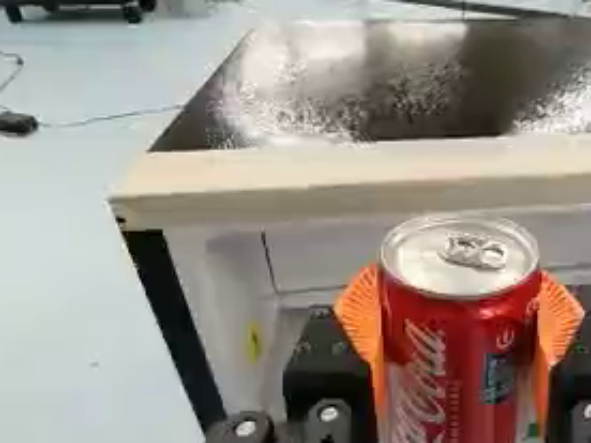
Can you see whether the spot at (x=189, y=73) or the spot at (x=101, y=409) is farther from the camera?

spot at (x=189, y=73)

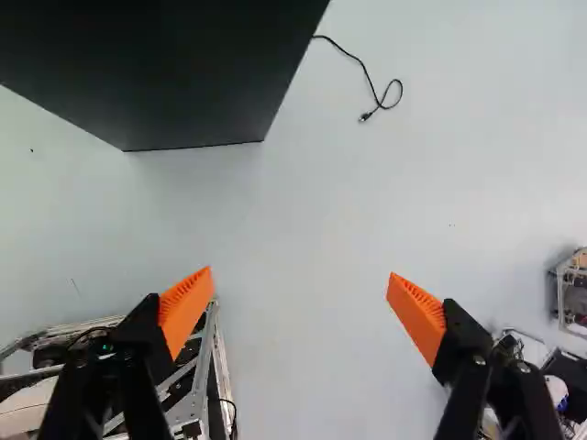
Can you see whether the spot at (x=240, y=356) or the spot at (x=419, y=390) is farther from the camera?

spot at (x=419, y=390)

